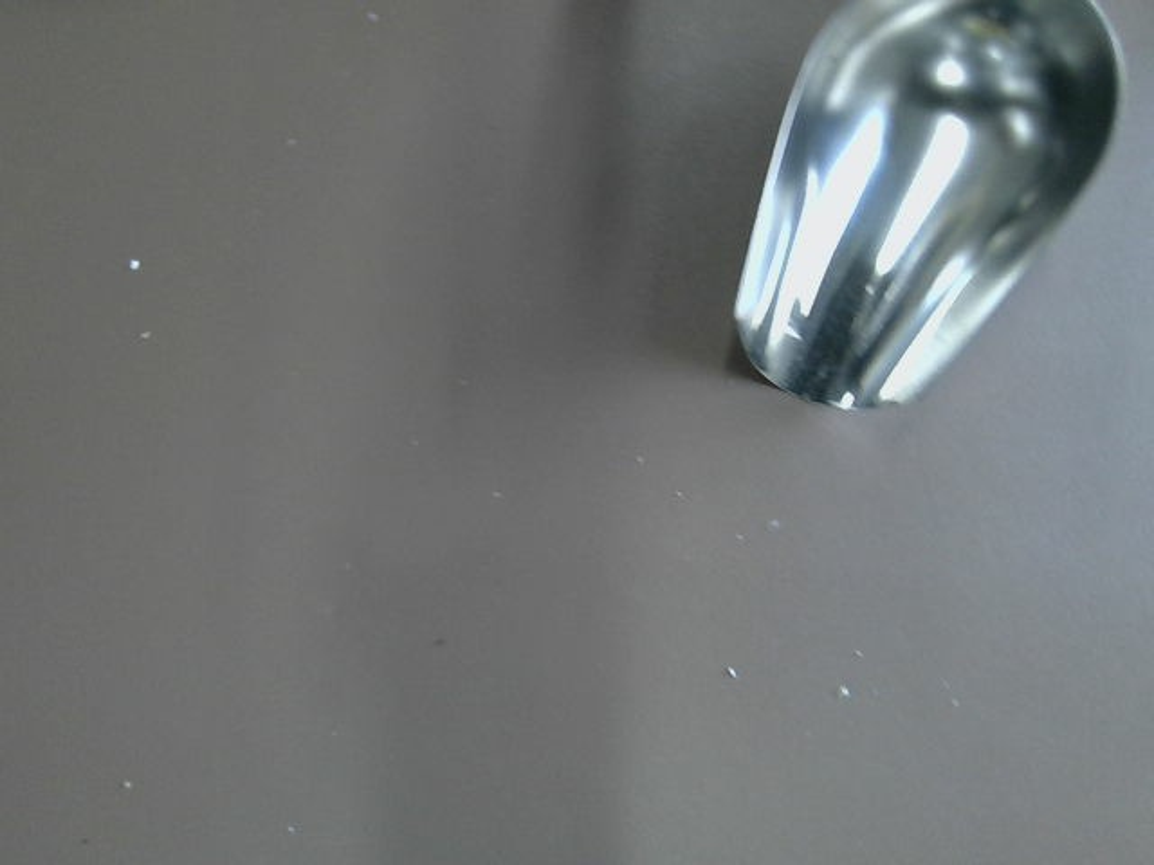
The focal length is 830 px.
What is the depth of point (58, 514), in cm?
32.0
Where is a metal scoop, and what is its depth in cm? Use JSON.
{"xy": [947, 125], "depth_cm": 27.1}
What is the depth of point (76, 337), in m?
0.322
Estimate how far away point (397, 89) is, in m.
0.316
